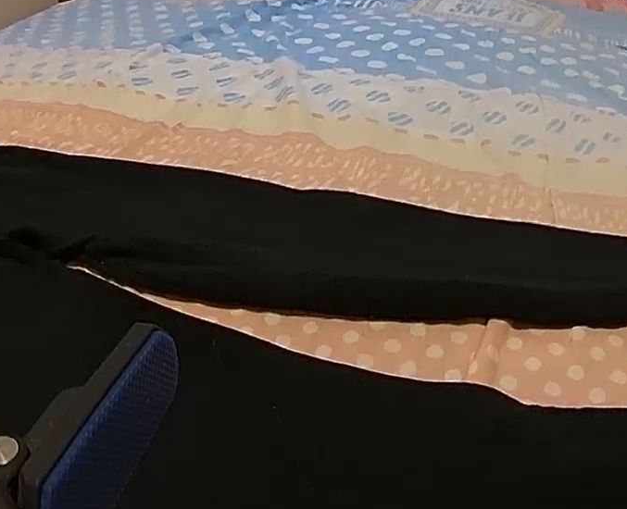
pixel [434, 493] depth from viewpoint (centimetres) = 23
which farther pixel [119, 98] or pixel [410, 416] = pixel [119, 98]
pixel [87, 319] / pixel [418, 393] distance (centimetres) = 20
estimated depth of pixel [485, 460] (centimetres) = 24
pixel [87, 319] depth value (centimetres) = 33
